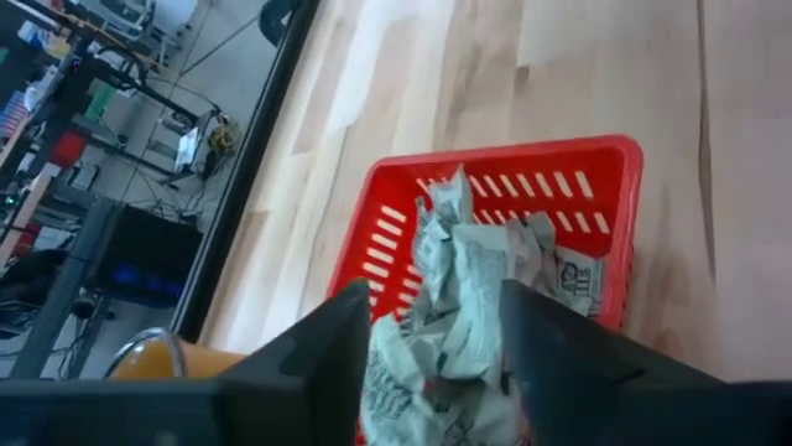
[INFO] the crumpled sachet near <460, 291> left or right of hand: Right
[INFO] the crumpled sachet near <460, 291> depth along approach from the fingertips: 0.023m
